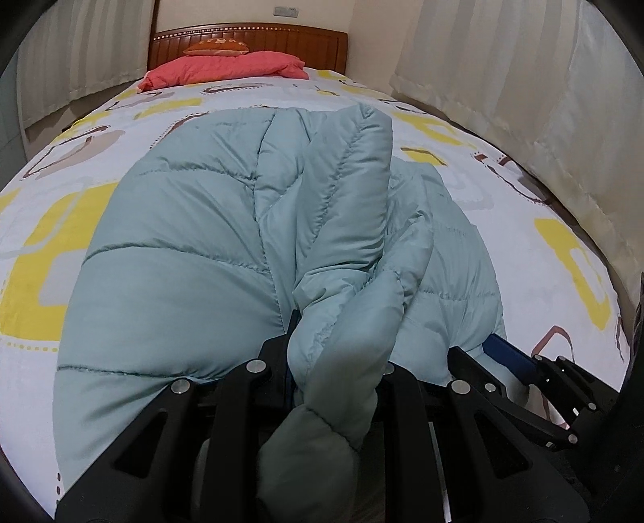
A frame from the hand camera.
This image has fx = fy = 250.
<question>What depth would a depth sensor at the camera report for point (314, 372)?
A) 3 cm
B) 7 cm
C) 5 cm
D) 11 cm</question>
<answer>B)</answer>
<question>Distance of point (186, 154) from the lens?
A) 15 cm
B) 9 cm
C) 26 cm</question>
<answer>A)</answer>
<question>Point (242, 129) and point (235, 350): distance?
A) 30 cm
B) 15 cm
C) 58 cm
D) 112 cm</question>
<answer>B)</answer>
<question>Distance of point (235, 350) from the lens?
A) 18 cm
B) 4 cm
C) 6 cm
D) 11 cm</question>
<answer>D)</answer>
